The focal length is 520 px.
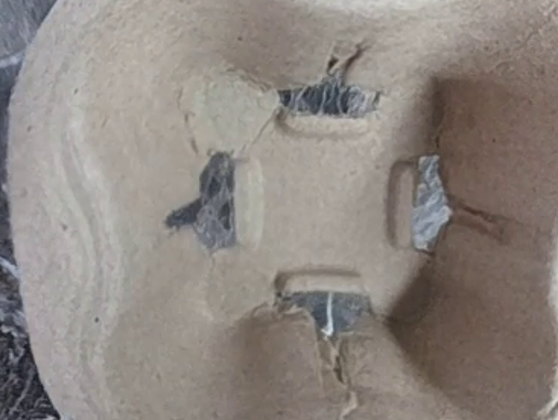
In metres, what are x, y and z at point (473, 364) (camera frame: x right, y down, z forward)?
(0.040, 0.032, 0.099)

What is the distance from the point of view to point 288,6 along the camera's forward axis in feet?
0.250

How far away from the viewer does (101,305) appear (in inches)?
3.28

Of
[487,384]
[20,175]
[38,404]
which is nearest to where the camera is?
[20,175]

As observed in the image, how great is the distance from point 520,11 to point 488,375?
0.069 metres

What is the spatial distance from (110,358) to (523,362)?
7.7 cm

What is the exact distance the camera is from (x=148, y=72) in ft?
0.283

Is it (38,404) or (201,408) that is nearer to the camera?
(201,408)

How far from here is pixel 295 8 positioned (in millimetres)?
76

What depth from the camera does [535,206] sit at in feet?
0.286

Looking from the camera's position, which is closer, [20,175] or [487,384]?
[20,175]

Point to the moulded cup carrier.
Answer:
(339,110)

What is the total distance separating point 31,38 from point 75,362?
0.214 metres

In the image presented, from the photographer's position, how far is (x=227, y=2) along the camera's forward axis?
7.8cm

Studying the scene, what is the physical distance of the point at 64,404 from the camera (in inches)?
3.31

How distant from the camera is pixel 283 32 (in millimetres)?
84

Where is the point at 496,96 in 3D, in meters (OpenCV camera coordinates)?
(0.042, -0.022, 0.093)

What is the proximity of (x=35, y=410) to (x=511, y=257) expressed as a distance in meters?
0.232
